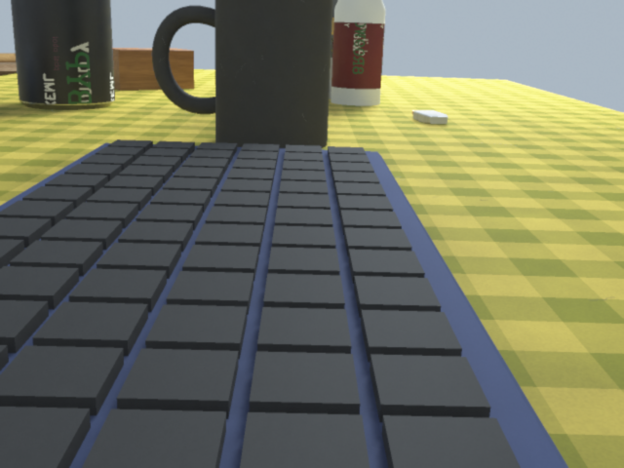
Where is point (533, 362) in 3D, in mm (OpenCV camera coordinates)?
(49, 28, 153)

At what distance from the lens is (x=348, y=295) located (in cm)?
14.9

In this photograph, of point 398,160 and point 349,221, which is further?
point 398,160

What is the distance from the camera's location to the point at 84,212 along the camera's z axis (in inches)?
7.68

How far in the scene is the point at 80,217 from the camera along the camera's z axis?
0.624 feet

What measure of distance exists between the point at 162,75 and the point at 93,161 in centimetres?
15.6

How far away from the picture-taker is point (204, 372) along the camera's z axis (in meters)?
0.108

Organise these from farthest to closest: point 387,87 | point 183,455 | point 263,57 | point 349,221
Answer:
point 387,87
point 263,57
point 349,221
point 183,455

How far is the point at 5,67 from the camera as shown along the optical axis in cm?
184.6

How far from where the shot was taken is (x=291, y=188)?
0.760 feet

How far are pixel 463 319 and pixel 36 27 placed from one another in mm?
478

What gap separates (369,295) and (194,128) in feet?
1.159

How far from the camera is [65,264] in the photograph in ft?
0.506

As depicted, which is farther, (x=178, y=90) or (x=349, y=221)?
(x=178, y=90)

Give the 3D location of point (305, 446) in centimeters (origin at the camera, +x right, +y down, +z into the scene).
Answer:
(-0.1, 2.7, 9.0)

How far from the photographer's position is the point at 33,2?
0.514m

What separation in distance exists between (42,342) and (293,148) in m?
0.201

